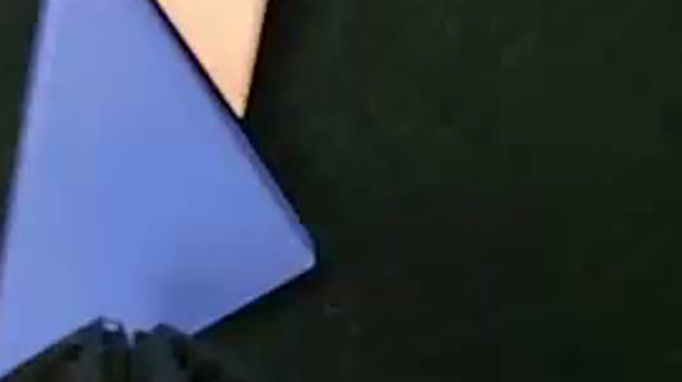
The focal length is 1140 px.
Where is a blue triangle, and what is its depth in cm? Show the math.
Position in the image: (149, 222)
Opposite edges: (22, 132), (266, 172)
Size in the image = sqrt((266 - 22)**2 + (172 - 132)**2) = 247 px
Physical size ~ 2.8 cm
Distance = focal length * physical size / size in the image = 1140 * 2.8 / 247 = 12.9 cm
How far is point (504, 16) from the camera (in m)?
0.131
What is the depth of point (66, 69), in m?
0.127
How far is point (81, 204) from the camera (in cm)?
13.3
